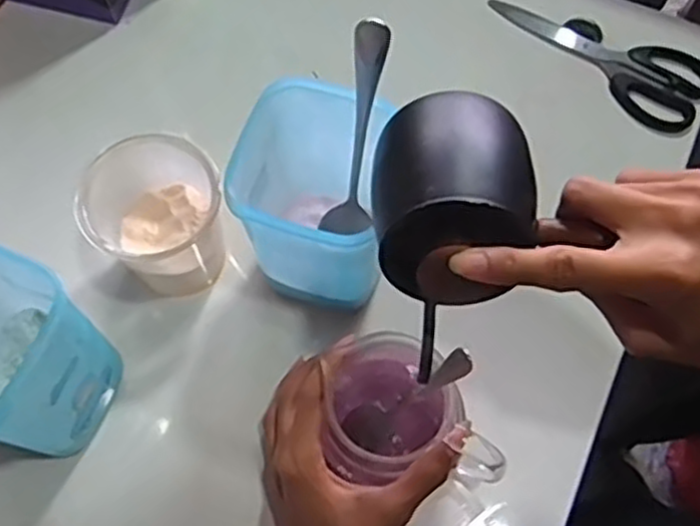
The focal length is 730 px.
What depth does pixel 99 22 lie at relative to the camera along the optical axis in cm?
61.4

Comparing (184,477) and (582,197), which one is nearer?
(582,197)

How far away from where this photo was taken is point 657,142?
579 millimetres

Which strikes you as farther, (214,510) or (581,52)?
(581,52)

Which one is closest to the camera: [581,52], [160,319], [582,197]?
[582,197]

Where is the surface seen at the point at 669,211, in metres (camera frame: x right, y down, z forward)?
(0.132, -0.021, 0.303)

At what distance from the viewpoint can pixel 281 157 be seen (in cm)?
49.3

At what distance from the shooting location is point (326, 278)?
1.562 ft

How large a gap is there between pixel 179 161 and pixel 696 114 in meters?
0.400

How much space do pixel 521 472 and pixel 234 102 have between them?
407 mm

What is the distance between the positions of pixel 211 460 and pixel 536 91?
1.292ft

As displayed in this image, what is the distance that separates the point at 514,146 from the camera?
0.346 m

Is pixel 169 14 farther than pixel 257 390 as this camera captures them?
Yes

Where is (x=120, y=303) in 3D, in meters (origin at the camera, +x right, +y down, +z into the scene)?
(-0.166, 0.030, 0.533)

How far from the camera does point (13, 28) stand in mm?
604

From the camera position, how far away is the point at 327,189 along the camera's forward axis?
1.816ft

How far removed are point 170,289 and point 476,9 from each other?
1.136 ft

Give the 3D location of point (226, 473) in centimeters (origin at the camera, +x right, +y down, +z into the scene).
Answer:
(-8.3, 14.0, 49.0)

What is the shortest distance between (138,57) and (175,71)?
0.033 metres

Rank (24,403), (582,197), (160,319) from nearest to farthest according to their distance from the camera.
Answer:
(582,197)
(24,403)
(160,319)

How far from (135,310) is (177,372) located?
56mm

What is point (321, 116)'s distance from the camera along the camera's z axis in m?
0.453

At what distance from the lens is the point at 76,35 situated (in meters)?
0.612
